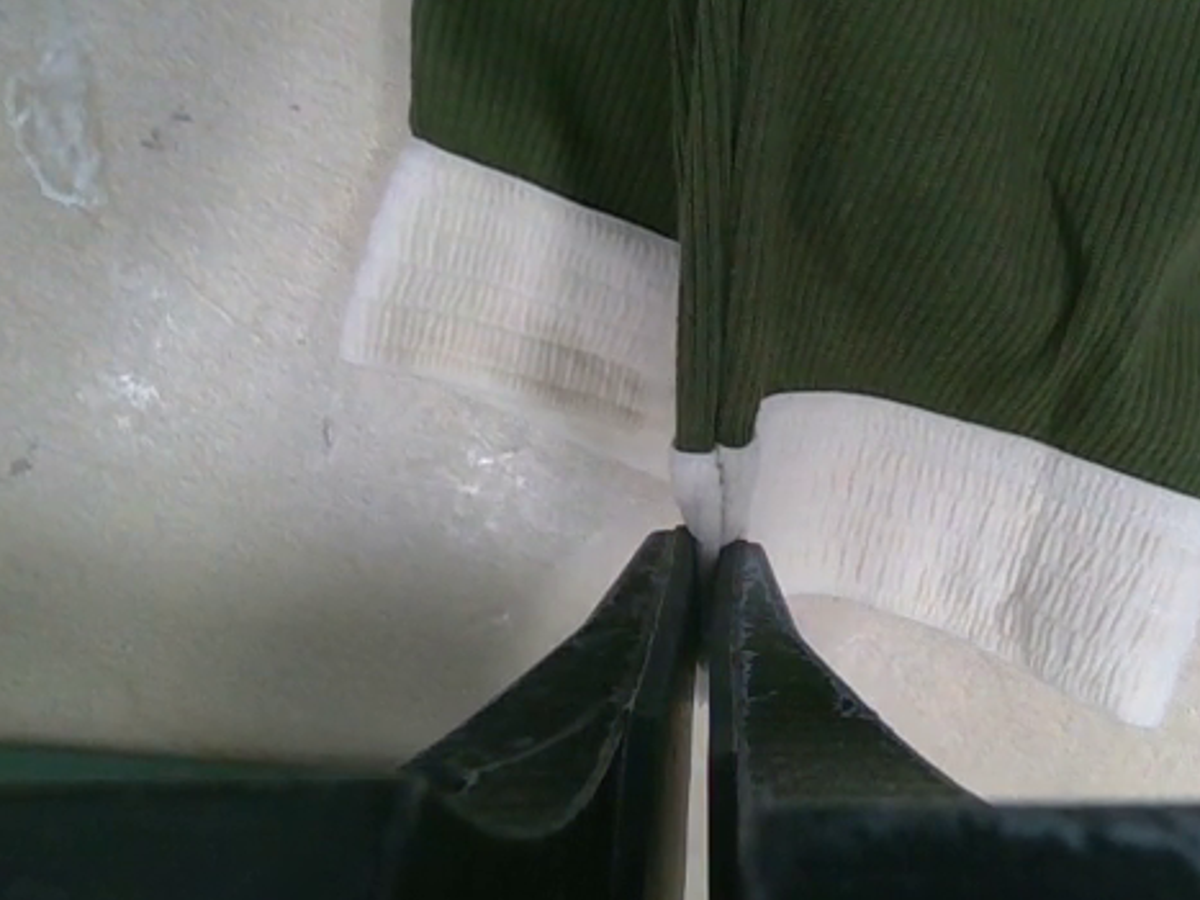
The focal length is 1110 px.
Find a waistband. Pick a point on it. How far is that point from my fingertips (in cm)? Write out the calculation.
Where the fingertips would meet: pixel (709, 556), depth ≈ 14.8 cm
Waistband: pixel (946, 523), depth ≈ 17.6 cm
Ahead = object depth − fingertip depth = 17.6 − 14.8 = 2.8 cm
Right of the fingertips ≈ 3.6 cm
Down from the fingertips ≈ -0.1 cm
Straight-line distance = √(ahead² + right² + down²) = √(2.8² + 3.6² + (-0.1)²) = 4.6 cm
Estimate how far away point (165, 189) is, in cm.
17.9
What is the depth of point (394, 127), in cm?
17.9
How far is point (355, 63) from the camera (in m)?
0.176
